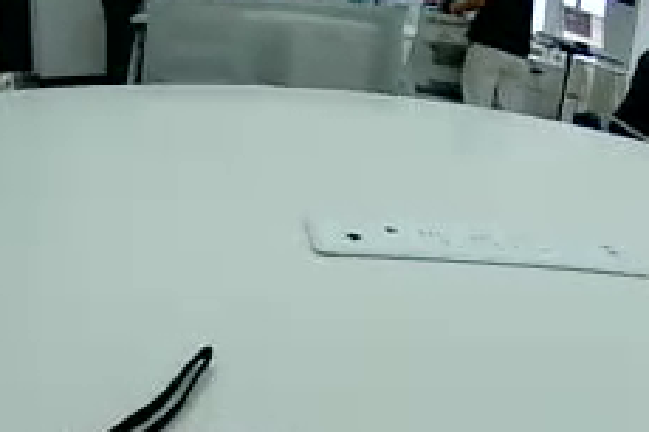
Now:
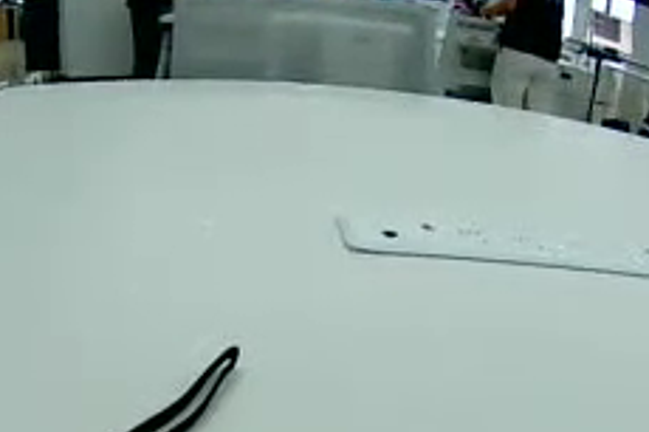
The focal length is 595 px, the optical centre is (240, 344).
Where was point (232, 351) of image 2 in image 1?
[206, 351]
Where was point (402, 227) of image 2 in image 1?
[366, 229]
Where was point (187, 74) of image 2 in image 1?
[159, 75]
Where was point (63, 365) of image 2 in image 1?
[47, 367]
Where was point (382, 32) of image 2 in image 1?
[352, 30]
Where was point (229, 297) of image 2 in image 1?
[199, 296]
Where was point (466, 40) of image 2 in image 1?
[436, 37]
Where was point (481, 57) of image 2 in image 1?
[451, 54]
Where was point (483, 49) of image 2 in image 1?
[453, 45]
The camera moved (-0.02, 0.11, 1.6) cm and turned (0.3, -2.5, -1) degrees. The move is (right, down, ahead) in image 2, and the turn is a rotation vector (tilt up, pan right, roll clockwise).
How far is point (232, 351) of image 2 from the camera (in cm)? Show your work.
Same point in image 1: (206, 351)
Lens distortion: small
Without the rotation = (206, 351) rotated by (-0.3, 2.5, 1) degrees = (232, 354)
Parallax in y = 354 - 351 = 3 px, too small to triangulate
Depth ≈ 24.8 cm
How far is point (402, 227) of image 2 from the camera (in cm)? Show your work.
Same point in image 1: (366, 229)
Lens distortion: too large to triangulate
Depth ≈ 38.7 cm
